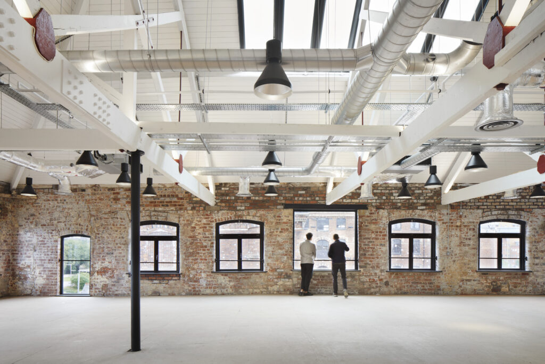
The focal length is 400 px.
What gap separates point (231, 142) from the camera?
6574 millimetres

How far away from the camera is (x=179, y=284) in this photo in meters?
10.6

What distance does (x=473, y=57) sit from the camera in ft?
13.6

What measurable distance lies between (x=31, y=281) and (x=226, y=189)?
577 centimetres

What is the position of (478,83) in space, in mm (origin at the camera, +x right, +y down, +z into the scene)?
(1661, -791, 3207)

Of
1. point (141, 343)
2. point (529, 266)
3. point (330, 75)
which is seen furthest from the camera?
point (529, 266)

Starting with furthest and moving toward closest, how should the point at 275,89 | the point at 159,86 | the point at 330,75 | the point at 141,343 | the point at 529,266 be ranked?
the point at 529,266 > the point at 330,75 > the point at 159,86 > the point at 141,343 > the point at 275,89

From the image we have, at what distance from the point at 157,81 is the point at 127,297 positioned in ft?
20.3

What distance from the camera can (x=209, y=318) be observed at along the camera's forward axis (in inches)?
292

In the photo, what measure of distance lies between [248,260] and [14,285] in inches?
249

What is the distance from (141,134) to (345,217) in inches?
276

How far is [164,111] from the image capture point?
7.09 metres

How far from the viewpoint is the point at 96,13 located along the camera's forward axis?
761 cm

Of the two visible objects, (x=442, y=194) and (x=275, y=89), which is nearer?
(x=275, y=89)

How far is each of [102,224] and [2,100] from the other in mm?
3930

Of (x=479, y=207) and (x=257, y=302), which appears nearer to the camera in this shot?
(x=257, y=302)

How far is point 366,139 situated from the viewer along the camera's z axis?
19.0 ft

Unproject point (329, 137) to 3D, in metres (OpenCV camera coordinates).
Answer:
(0.83, -0.65, 5.75)

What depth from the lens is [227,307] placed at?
8547mm

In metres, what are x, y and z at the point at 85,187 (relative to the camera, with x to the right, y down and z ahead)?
(-5.09, 0.15, 10.83)

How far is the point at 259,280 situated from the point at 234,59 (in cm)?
773

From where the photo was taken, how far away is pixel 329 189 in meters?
10.5

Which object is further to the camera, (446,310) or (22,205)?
(22,205)
